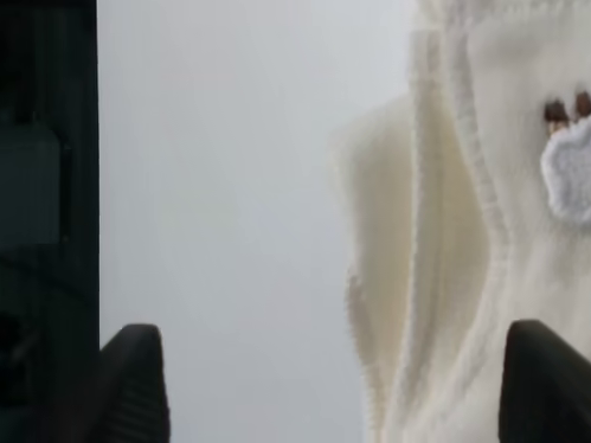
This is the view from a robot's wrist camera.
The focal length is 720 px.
What's the distance between the gripper's fingertips and the towel at pixel (524, 255)?
A. 2 cm B. 4 cm C. 15 cm D. 8 cm
Answer: B
